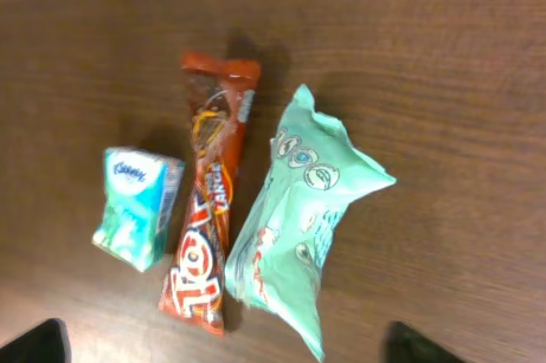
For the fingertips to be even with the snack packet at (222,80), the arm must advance sixteen centimetres.
